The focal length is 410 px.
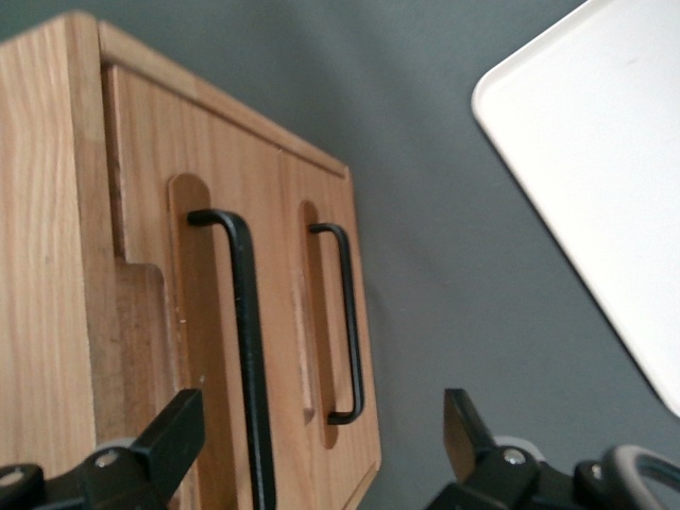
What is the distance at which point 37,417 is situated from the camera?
0.165 metres

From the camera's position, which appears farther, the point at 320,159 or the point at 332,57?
the point at 332,57

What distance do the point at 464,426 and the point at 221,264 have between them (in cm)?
15.4

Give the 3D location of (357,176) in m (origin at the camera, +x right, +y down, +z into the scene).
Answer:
(0.014, -0.087, 0.454)

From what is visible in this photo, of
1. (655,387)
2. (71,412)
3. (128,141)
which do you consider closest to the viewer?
(71,412)

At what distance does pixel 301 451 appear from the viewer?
280 mm

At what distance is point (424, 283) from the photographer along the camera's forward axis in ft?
1.413

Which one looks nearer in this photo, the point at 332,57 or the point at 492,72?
the point at 492,72

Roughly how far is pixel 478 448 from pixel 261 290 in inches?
7.14

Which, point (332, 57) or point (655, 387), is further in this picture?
point (332, 57)

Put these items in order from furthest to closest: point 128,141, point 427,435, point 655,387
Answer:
point 427,435 → point 655,387 → point 128,141

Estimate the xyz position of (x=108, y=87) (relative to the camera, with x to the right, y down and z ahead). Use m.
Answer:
(-0.103, -0.074, 0.177)

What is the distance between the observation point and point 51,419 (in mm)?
161

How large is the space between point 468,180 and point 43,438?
0.381 metres

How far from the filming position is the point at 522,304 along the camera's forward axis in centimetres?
39.8

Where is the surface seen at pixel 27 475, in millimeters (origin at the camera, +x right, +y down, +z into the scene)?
(-74, 51, 94)

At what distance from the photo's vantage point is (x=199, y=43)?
52.4 cm

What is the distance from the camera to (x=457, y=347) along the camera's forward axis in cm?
42.1

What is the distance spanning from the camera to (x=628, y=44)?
364mm

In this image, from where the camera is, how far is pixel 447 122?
0.419 metres

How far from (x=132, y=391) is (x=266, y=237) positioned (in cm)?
13.0

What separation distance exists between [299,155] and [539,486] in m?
0.295

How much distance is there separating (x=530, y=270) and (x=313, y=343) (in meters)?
0.224
